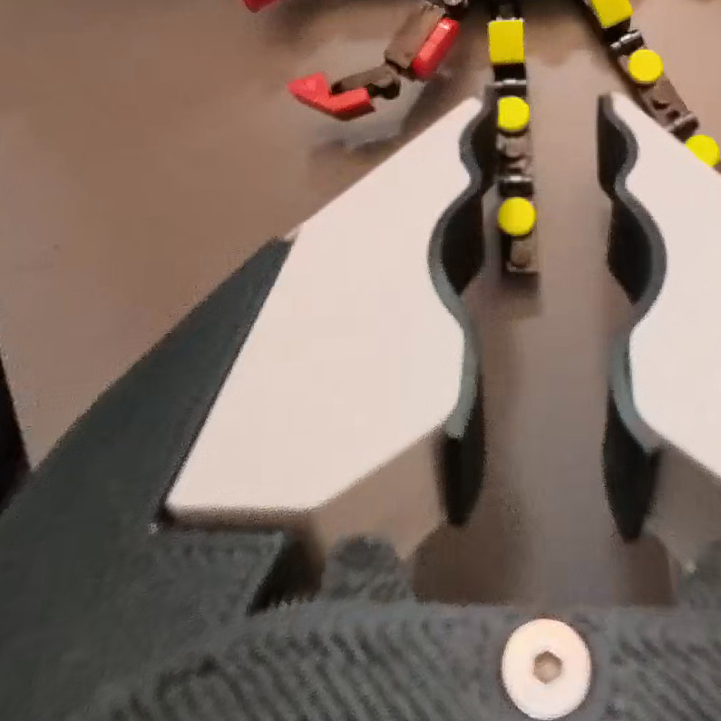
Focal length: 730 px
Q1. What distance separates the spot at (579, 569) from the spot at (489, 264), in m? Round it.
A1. 0.06 m

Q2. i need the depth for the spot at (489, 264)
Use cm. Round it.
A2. 16 cm

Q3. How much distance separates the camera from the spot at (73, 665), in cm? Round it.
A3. 7 cm

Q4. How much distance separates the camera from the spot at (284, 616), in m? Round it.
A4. 0.06 m

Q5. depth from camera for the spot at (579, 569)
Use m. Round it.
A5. 0.16 m

